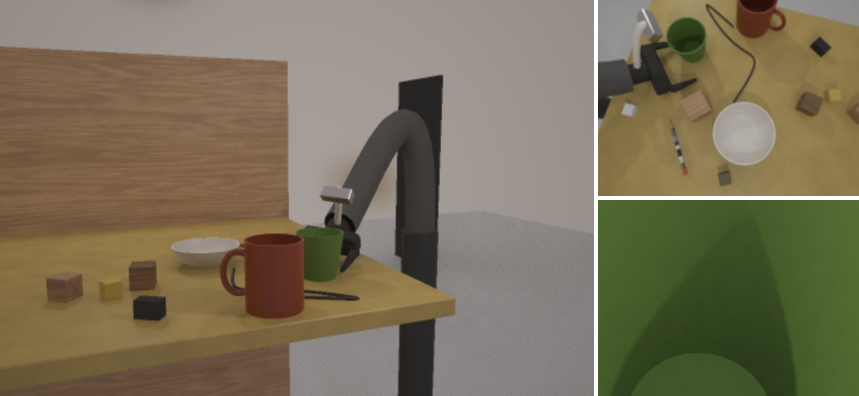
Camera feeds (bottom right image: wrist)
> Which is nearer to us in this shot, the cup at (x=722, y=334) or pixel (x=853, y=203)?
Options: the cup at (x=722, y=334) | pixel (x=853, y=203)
pixel (x=853, y=203)
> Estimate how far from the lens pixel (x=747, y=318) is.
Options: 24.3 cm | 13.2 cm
13.2 cm
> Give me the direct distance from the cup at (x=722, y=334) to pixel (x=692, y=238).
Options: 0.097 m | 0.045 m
0.045 m
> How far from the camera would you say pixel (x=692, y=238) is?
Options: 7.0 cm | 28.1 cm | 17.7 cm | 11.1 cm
11.1 cm
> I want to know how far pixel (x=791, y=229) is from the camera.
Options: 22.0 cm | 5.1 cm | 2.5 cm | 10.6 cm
10.6 cm
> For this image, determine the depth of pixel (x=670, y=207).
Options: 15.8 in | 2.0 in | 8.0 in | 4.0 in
4.0 in
